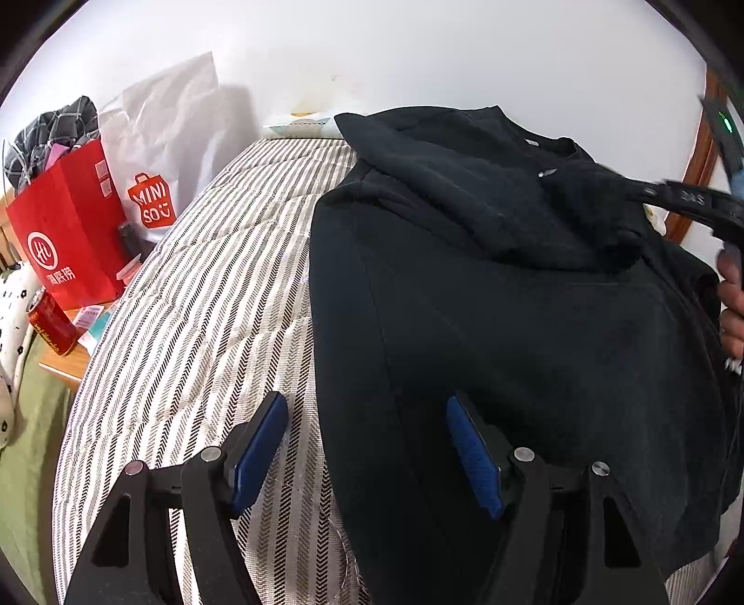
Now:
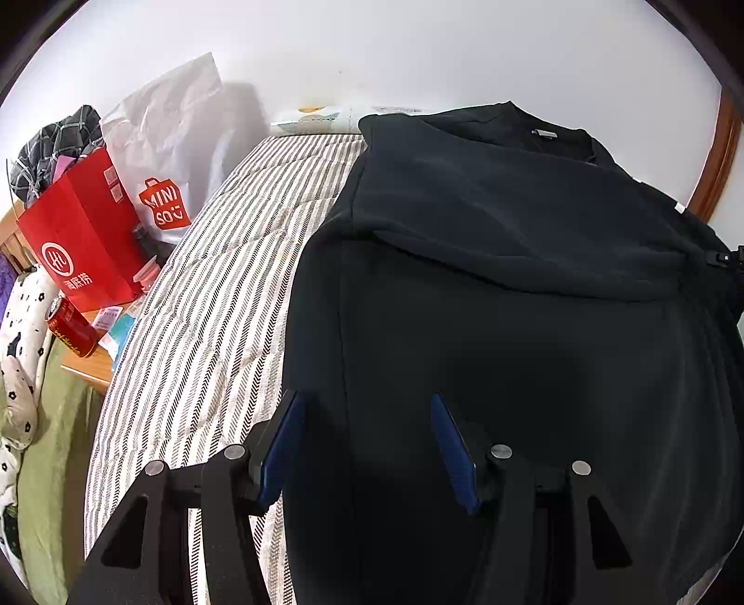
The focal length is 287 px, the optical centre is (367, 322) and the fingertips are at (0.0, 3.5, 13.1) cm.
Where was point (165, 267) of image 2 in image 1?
[152, 254]
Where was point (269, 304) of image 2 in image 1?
[259, 286]
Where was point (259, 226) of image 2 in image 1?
[250, 216]
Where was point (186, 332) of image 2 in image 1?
[171, 313]
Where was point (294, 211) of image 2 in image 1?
[285, 203]
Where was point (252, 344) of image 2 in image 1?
[240, 324]
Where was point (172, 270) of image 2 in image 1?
[160, 255]
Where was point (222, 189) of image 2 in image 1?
[213, 183]
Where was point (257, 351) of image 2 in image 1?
[246, 330]
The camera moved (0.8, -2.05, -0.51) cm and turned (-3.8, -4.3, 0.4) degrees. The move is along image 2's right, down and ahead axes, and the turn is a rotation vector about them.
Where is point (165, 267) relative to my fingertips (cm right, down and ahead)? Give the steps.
Match in image 1: (152, 254)
Lens distortion: too large to triangulate
Depth ≈ 19.1 cm
Right of the camera ≈ -16.7 cm
Down from the camera ≈ -4.6 cm
Offset = (right, down, depth) - fingertips = (-16.7, -4.6, 19.1) - (0.0, 3.5, 13.1) = (-16.7, -8.1, 6.0) cm
Between the fingers? no
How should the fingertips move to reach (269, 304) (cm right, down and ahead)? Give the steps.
Match in image 1: (259, 286)
Lens distortion: small
Corrected for the turn = (259, 286) rotated by (3.8, 4.3, -0.4) degrees = (282, 268)
Disparity in y = 268 - 304 = -36 px
Pixels from centre = 268 - 322 = -54 px
Depth = (focal length × move down - pixels from centre × move ahead) / disparity = (287 × (-2.05) - (-54) × (-0.51)) / (-36) = (-588.35 - 27.54) / (-36) = -615.89 / (-36) = 17.1 cm
Right of the camera ≈ -6.1 cm
Down from the camera ≈ -1.2 cm
Offset = (right, down, depth) - fingertips = (-6.1, -1.2, 17.1) - (0.0, 3.5, 13.1) = (-6.1, -4.7, 4.0) cm
Between the fingers? no
